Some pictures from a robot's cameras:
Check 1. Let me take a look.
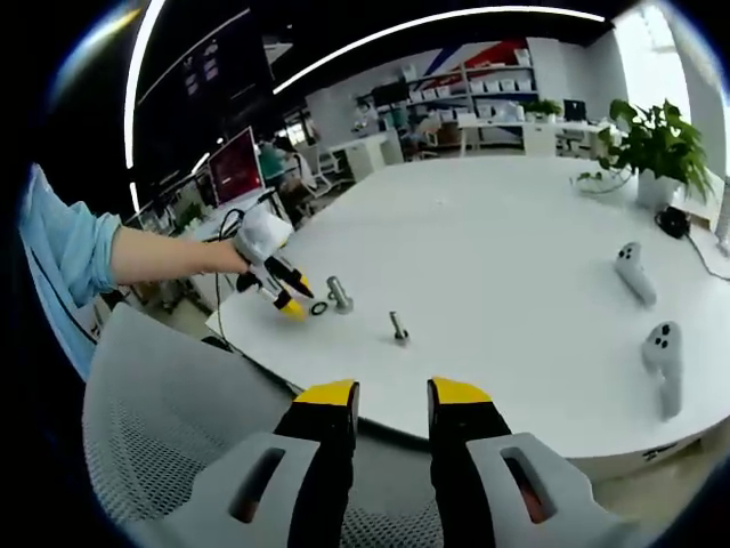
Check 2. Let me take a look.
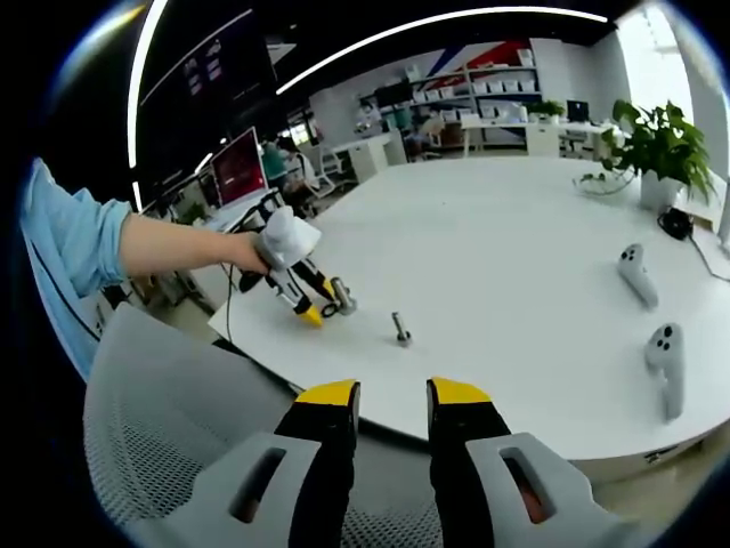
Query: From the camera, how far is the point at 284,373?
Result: approximately 34.3 cm
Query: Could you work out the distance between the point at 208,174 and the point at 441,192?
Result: approximately 542.7 cm
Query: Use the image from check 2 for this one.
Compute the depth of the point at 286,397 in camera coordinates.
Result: approximately 31.7 cm
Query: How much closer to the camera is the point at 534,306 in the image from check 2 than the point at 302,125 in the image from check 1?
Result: 457.8 cm
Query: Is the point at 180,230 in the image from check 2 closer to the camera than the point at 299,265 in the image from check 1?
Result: yes
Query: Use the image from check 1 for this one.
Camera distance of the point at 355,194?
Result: approximately 97.6 cm
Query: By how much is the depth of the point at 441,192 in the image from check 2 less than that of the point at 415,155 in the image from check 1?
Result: 334.3 cm
